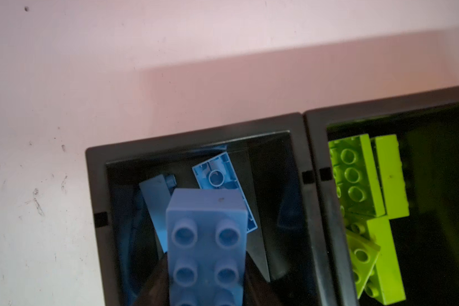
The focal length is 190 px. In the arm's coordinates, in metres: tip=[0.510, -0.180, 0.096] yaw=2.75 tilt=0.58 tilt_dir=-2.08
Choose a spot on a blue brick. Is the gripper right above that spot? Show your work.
Blue brick: pixel (207, 221)
Where the gripper would land: (203, 264)
Offset right in the picture ≈ 0.000 m
Offset up in the picture ≈ 0.025 m
Picture right, in the arm's axes = (cos(yaw), sin(yaw)) = (cos(2.75), sin(2.75)) = (-0.924, 0.382)
Picture up, in the arm's axes = (-sin(yaw), cos(yaw)) = (-0.382, -0.924)
Move = offset right × picture right + offset up × picture up = 0.000 × (-0.924, 0.382) + 0.025 × (-0.382, -0.924) = (-0.010, -0.023) m
Goal = tip + move = (0.510, -0.180) + (-0.010, -0.023) = (0.500, -0.203) m
Distance to move = √((-0.010)² + (-0.023)²) = 0.025 m
Lined up (within 0.02 m)? 0.025 ≥ 0.02, so no
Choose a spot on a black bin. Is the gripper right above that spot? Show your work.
Black bin: pixel (98, 189)
Where the gripper would land: (203, 264)
Offset right in the picture ≈ -0.054 m
Offset up in the picture ≈ 0.036 m
Picture right, in the arm's axes = (cos(yaw), sin(yaw)) = (cos(2.75), sin(2.75)) = (-0.924, 0.382)
Picture up, in the arm's axes = (-sin(yaw), cos(yaw)) = (-0.382, -0.924)
Move = offset right × picture right + offset up × picture up = -0.054 × (-0.924, 0.382) + 0.036 × (-0.382, -0.924) = (0.036, -0.054) m
Goal = tip + move = (0.510, -0.180) + (0.036, -0.054) = (0.546, -0.234) m
Distance to move = √(0.036² + (-0.054)²) = 0.065 m
Lined up (within 0.02 m)? 0.065 ≥ 0.02, so no
